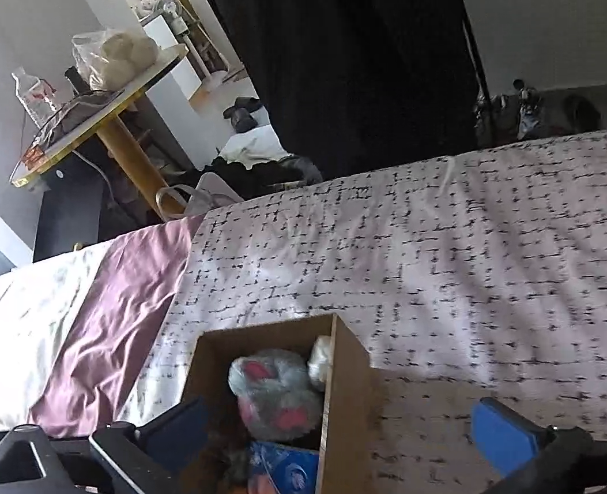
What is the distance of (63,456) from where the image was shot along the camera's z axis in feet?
0.246

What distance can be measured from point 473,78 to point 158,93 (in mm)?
1349

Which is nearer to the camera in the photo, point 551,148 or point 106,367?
point 551,148

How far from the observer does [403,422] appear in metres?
0.360

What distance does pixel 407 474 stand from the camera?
324mm

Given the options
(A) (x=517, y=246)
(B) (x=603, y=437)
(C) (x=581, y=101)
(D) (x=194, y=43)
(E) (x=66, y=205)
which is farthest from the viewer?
(D) (x=194, y=43)

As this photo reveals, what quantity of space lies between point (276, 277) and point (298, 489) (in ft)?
1.060

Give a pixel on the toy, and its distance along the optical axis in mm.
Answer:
(270, 391), 346 mm

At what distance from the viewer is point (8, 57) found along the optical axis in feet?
4.661

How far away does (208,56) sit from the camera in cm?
316.9

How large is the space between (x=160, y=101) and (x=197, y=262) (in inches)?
51.47

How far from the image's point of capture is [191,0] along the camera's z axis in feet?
9.433

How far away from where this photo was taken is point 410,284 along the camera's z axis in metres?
0.486

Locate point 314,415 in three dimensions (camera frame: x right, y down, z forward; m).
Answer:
(0.008, 0.139, 0.338)

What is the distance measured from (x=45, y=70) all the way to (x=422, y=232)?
5.907ft

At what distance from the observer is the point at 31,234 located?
152.6cm

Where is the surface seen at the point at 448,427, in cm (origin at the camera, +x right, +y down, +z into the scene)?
(12.6, 15.6, 33.8)

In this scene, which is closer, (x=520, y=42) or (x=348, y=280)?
(x=348, y=280)
